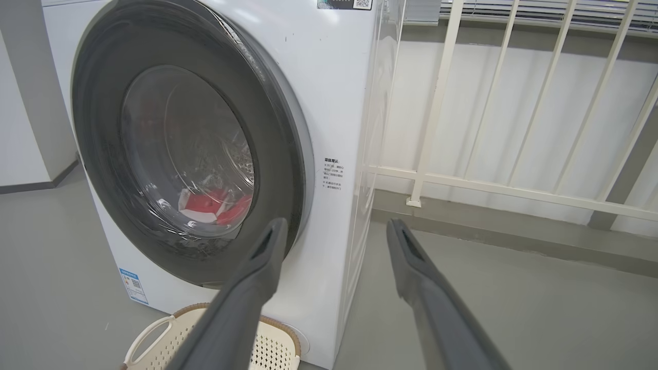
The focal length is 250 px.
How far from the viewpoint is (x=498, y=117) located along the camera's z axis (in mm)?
1188

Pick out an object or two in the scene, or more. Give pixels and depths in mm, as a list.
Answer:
- white wall (463, 103): 1217 mm
- cream railing (514, 190): 1185 mm

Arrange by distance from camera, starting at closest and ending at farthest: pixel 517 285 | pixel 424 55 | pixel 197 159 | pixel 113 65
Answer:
pixel 113 65 → pixel 197 159 → pixel 517 285 → pixel 424 55

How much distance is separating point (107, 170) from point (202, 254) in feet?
0.821

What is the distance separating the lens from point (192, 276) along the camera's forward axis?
505 millimetres

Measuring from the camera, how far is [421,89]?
1256 mm

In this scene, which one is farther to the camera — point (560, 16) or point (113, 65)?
point (560, 16)

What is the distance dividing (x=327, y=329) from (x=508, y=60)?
1.348 m

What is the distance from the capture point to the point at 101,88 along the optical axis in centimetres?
41.5

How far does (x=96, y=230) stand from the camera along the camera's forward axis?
1.060m

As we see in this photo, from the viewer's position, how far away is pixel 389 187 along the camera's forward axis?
4.782ft

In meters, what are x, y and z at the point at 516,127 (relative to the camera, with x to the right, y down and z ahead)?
(0.905, -0.365, 1.177)

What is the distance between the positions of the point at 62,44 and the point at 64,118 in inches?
69.04

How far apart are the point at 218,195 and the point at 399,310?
0.615 meters

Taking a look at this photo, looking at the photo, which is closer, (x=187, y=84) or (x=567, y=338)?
(x=187, y=84)

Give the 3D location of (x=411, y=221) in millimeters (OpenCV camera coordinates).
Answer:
(408, 84, 1215)

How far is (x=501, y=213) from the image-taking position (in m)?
1.305

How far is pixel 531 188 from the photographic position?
122.5 cm
